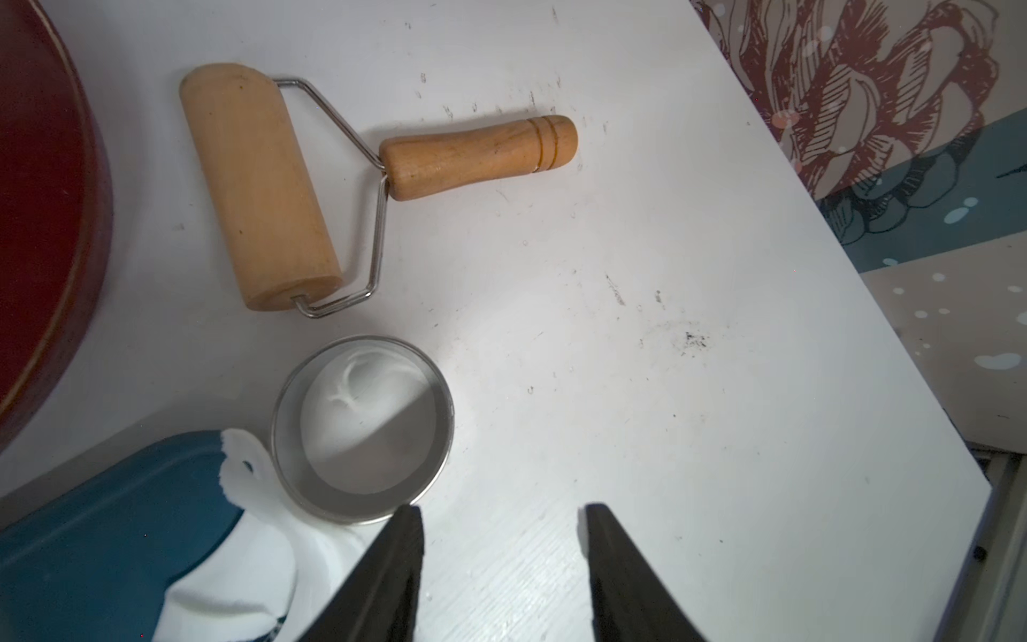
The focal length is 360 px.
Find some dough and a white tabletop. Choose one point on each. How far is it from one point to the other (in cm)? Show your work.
Dough: pixel (244, 556), depth ~ 14.7 cm
White tabletop: pixel (668, 249), depth ~ 25.5 cm
Offset in the image plane ~ 26.0 cm
Depth offset = 25.5 - 14.7 = 10.8 cm
Straight-line distance = sqrt(offset in the image plane**2 + depth offset**2) = sqrt(26.0**2 + 10.8**2) = 28.2 cm
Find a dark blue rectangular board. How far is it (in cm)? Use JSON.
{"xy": [110, 528], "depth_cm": 14.1}
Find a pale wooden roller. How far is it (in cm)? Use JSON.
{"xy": [260, 182], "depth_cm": 14.7}
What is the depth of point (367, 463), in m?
0.17
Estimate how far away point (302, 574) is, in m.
0.15
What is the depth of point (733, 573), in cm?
22.6
